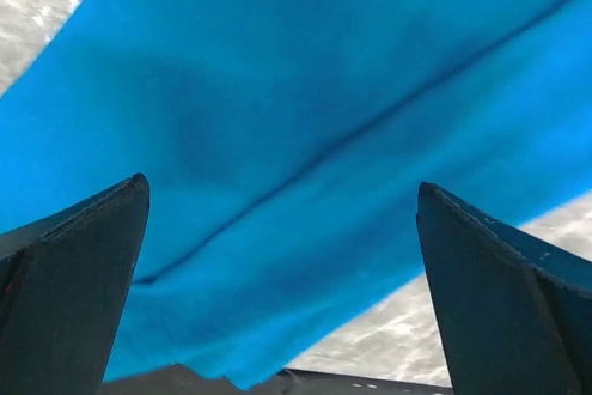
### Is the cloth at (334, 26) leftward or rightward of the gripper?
right

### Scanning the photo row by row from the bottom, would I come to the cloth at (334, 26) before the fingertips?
no

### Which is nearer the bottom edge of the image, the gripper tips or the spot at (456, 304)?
the spot at (456, 304)

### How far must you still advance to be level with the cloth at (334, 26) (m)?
0.046

